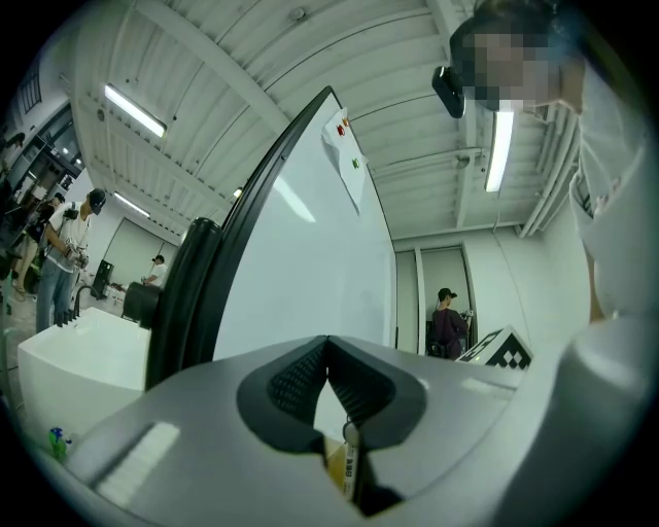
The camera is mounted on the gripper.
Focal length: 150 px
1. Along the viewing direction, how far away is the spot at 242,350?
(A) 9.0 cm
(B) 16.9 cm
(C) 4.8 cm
A
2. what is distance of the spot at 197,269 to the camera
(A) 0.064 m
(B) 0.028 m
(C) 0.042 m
A
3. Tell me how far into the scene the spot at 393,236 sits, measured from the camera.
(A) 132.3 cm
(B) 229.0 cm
B
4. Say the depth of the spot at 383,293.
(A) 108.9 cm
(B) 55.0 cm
B
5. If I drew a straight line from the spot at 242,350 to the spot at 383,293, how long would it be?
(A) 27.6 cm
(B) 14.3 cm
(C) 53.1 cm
C
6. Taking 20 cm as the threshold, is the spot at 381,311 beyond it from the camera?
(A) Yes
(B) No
A
